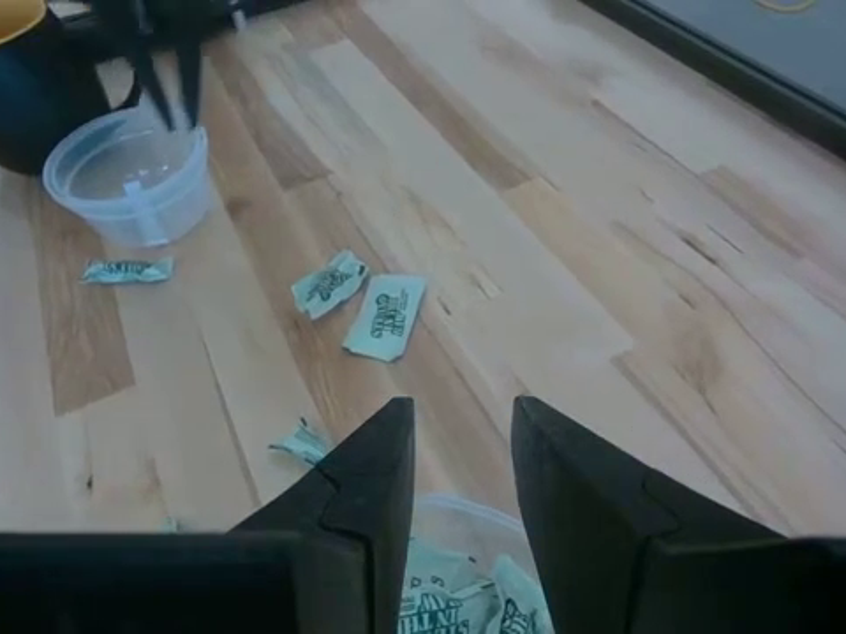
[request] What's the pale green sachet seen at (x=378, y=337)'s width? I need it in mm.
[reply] I'd estimate 34 mm.
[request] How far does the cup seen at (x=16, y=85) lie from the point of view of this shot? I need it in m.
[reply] Looks like 0.395 m.
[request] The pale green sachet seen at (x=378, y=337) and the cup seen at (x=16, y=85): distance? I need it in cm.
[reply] Approximately 31.3 cm.
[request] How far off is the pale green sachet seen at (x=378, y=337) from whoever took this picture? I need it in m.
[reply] Close to 0.338 m.
